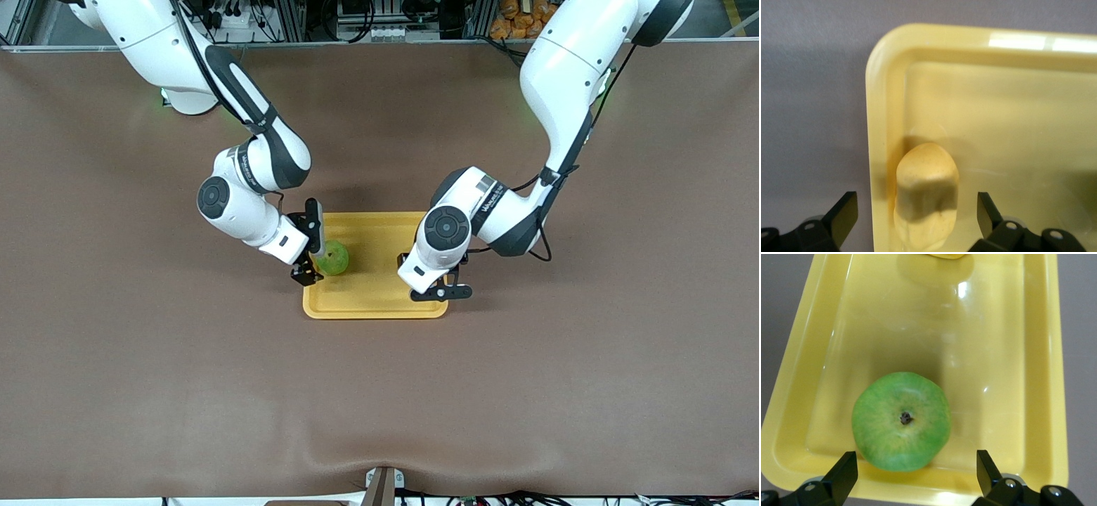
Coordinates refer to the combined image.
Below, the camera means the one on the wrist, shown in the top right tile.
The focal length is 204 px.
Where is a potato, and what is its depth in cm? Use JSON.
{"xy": [926, 194], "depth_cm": 15.6}
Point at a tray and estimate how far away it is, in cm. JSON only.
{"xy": [886, 79], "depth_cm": 15.9}
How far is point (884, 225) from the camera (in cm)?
20.4
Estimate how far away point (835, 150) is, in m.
0.188
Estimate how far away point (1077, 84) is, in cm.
16.3
